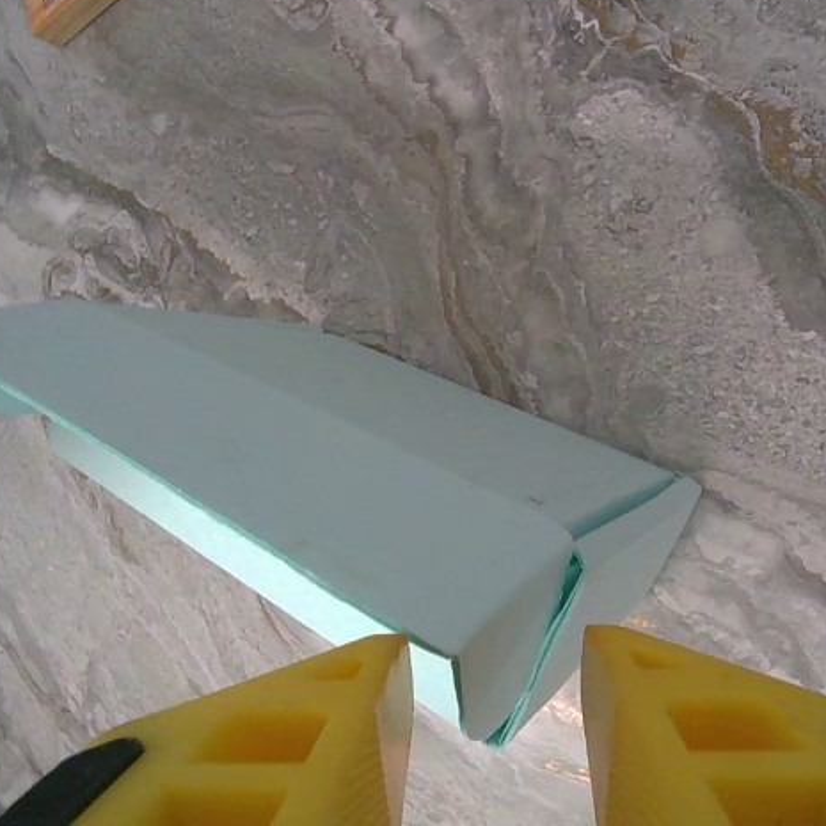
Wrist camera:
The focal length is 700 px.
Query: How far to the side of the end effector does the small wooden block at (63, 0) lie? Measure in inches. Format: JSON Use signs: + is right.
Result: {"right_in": -8.1}
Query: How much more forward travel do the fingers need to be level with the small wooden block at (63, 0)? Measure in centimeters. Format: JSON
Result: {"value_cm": 31.6}
